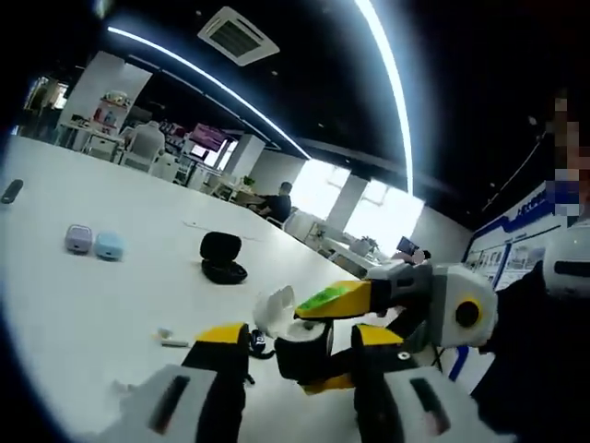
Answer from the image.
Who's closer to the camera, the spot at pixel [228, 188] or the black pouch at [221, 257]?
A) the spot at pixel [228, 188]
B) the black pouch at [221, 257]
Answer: B
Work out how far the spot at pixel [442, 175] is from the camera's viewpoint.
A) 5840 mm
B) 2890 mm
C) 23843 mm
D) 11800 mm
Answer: B
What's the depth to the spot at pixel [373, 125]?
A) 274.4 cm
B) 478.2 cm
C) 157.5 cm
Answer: A
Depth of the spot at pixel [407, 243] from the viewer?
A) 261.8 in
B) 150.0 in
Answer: B
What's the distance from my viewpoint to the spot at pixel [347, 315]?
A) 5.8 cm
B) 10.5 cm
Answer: B
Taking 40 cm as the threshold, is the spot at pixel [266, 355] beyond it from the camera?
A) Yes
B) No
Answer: B
